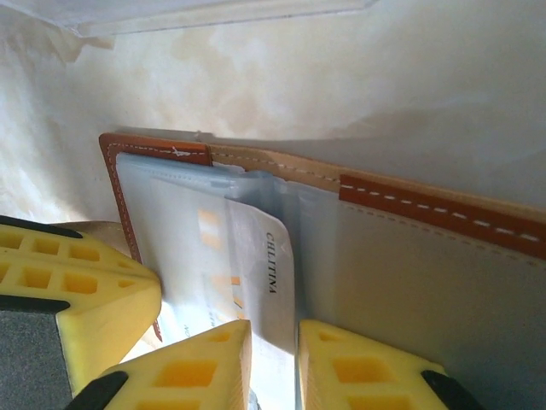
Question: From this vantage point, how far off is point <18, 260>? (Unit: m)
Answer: Approximately 0.10 m.

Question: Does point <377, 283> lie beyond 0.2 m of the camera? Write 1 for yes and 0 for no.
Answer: 0

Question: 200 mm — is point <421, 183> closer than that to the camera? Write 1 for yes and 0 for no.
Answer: 1

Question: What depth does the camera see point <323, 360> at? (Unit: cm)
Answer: Approximately 7 cm.

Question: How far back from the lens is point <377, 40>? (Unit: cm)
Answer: Approximately 6 cm.

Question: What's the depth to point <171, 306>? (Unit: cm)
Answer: Approximately 13 cm.

